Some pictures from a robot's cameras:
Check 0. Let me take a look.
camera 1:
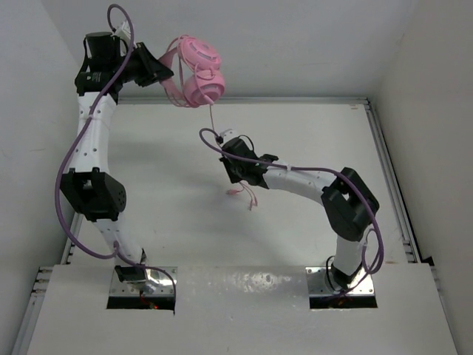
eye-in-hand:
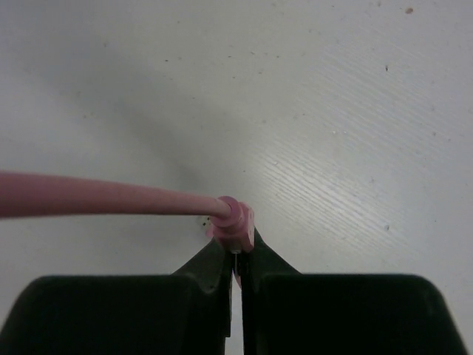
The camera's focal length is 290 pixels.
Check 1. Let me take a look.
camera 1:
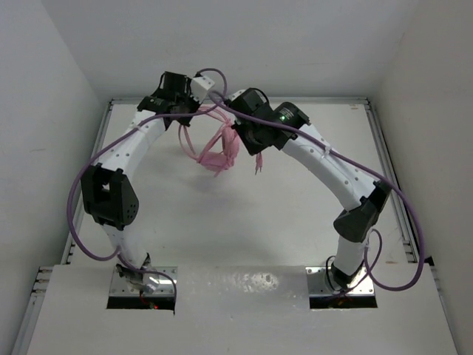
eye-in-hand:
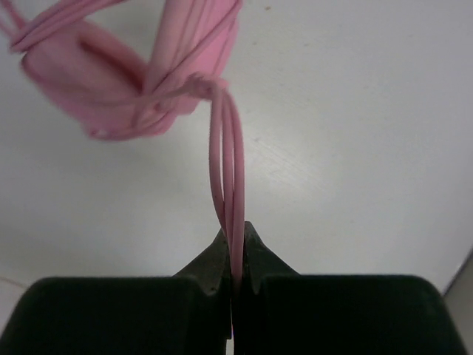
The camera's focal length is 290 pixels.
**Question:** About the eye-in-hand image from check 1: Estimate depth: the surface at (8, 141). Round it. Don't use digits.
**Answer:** Thirty-five centimetres.

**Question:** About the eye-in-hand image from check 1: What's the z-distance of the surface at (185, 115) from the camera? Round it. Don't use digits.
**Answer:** Thirty-nine centimetres.

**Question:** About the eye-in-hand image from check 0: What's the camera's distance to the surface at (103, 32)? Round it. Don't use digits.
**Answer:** Twenty-three centimetres.

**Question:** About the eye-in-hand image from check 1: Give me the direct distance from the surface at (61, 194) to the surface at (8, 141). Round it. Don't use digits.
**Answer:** Nine centimetres.

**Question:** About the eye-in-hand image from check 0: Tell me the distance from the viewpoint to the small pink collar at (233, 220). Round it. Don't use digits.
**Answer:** Ten centimetres.

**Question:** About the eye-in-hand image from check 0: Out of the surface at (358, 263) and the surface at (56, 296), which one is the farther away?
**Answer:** The surface at (358, 263).

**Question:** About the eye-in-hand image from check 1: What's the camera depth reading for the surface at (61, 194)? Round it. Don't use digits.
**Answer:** Thirty-eight centimetres.

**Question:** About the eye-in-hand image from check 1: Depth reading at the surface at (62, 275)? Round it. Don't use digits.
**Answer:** Forty centimetres.

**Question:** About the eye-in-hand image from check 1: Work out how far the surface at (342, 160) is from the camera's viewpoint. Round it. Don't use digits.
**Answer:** Forty-five centimetres.

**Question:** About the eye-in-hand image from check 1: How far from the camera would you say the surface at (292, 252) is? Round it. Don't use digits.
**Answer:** Forty-six centimetres.

